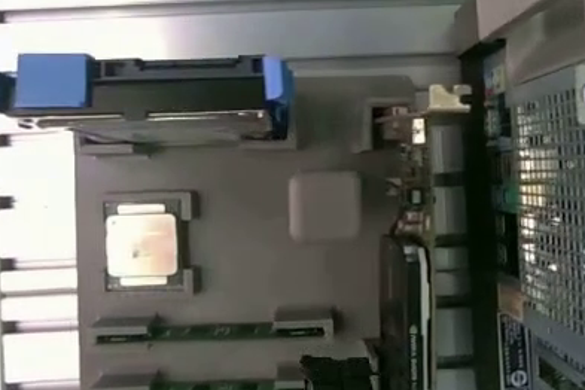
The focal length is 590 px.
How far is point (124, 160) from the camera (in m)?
0.369
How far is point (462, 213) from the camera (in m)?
0.380
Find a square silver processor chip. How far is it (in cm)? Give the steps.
Pixel: (139, 240)
Edges: (142, 213), (142, 285)
Apparent span = 285 - 213 = 72 px
True span ≈ 4.4 cm
Distance = focal length × true span / apparent span = 590 × 4.4 / 72 = 36.1 cm
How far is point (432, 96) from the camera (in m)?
0.258
